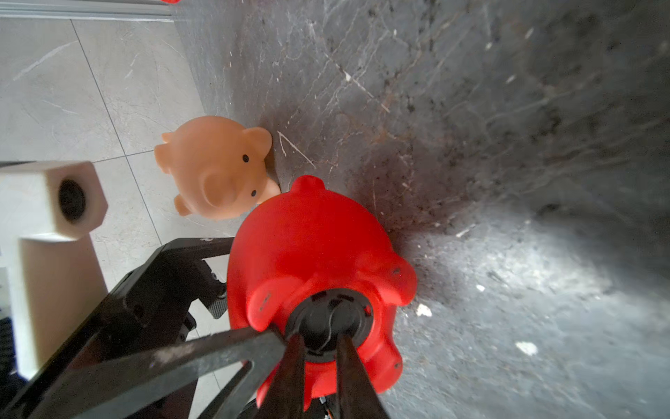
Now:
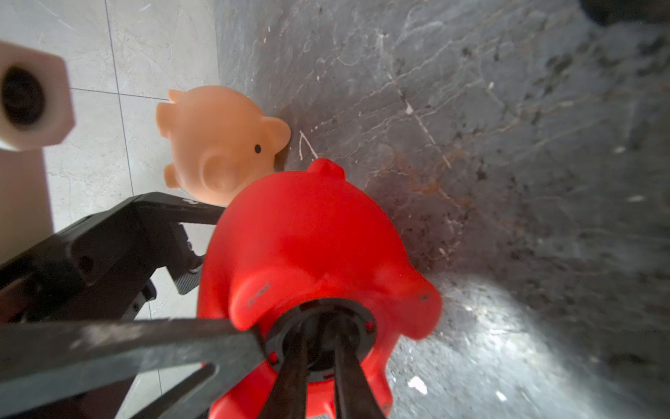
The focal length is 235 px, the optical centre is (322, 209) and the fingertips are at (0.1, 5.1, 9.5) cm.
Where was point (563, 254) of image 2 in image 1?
[481, 146]
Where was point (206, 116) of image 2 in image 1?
[195, 145]
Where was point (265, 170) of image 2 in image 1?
[258, 175]
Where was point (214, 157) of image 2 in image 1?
[210, 177]
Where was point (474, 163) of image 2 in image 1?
[403, 100]
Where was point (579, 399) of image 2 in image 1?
[529, 261]
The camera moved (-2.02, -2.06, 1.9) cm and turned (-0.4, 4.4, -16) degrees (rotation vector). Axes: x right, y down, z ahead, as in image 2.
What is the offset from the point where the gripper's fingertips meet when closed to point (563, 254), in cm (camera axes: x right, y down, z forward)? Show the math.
Match in image 1: (481, 146)
Lens distortion: small
Without the rotation = (481, 146) rotated by (0.4, -4.4, 16) degrees = (467, 189)
Disparity in x = 467 − 563 = -96 px
Pixels from centre = 467 − 322 = 145 px
Depth = (focal length × move right − pixels from centre × move ahead) / disparity = (235 × (-2.02) − 145 × 1.9) / (-96) = (-474.7 − 275.5) / (-96) = -750.2 / (-96) = 7.8 cm
Right of the camera = (x − centre x) × depth / focal length = (563 − 322) × 7.8 / 235 = 8.0 cm
Down from the camera = (y − centre y) × depth / focal length = (254 − 209) × 7.8 / 235 = 1.5 cm
From the fingertips = (right, down, depth) − fingertips = (8.0, 1.5, 7.8) − (0.1, 5.1, 9.5) = (7.9, -3.6, -1.7) cm
Would closing now pinch that exact spot? no
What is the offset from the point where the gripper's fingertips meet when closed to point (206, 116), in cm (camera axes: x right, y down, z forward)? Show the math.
Match in image 1: (195, 145)
Lens distortion: small, but non-square pixels can throw off triangulation
Estimated depth ≈ 19.4 cm
Right of the camera ≈ -9.6 cm
Down from the camera ≈ -7.2 cm
From the fingertips = (right, down, depth) − fingertips = (-9.6, -7.2, 19.4) − (0.1, 5.1, 9.5) = (-9.7, -12.3, 9.9) cm
Would closing now pinch that exact spot? no
